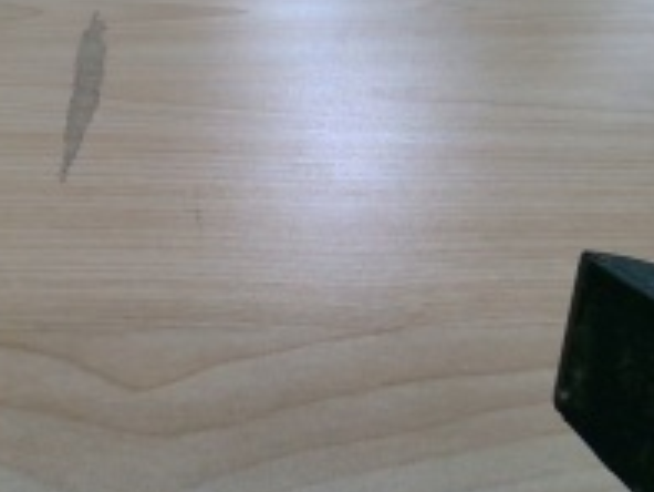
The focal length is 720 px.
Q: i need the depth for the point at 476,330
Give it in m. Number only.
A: 0.165
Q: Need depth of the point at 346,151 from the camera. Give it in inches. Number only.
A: 8.2
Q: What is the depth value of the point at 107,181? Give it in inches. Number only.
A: 7.3
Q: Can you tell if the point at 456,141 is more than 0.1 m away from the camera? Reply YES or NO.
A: YES
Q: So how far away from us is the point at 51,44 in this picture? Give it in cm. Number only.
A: 23.0
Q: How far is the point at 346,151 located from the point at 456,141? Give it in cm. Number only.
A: 3.3
